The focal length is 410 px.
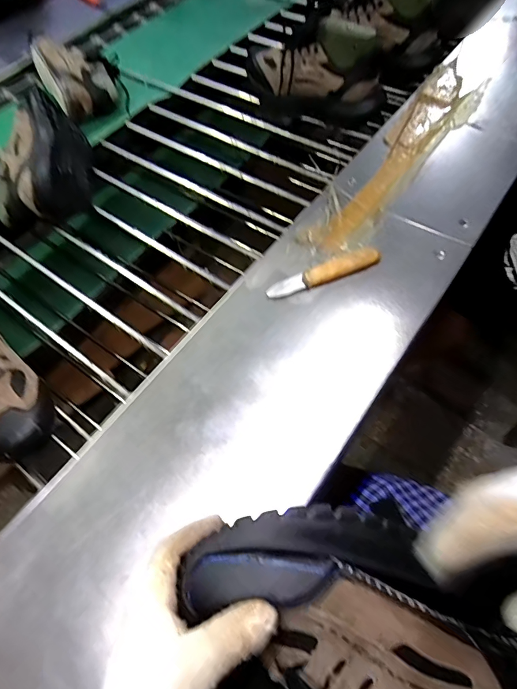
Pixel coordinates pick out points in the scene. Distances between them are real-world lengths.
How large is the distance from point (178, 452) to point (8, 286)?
861 mm

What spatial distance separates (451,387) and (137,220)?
1.005 meters

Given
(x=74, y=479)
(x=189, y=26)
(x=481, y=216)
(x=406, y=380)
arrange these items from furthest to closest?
(x=406, y=380) → (x=189, y=26) → (x=481, y=216) → (x=74, y=479)

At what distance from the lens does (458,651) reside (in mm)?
278

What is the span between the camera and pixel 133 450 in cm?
44.8

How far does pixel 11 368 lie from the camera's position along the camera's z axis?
1.624 ft

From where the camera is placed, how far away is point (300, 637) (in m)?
0.273

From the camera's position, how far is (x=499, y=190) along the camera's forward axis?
60.7 cm

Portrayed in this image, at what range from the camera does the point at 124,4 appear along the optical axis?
1.056 m

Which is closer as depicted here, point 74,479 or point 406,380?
point 74,479

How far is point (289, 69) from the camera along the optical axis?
0.754 metres

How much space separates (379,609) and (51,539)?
32.4cm

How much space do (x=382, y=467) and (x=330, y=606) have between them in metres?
0.906

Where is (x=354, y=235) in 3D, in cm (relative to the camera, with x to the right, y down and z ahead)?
(14.0, -15.8, 59.9)

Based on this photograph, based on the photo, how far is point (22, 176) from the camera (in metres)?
0.654

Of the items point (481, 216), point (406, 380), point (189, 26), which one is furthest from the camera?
point (406, 380)

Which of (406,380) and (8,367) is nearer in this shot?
(8,367)

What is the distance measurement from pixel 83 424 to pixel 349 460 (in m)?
0.680

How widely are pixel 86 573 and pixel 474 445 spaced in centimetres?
104.9

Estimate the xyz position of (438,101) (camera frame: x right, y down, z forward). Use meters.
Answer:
(0.313, -0.421, 0.716)

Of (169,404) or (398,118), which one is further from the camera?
(398,118)

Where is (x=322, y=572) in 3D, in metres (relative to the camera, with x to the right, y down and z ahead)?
(0.044, 0.158, 0.285)

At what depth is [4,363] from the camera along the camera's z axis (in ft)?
1.615
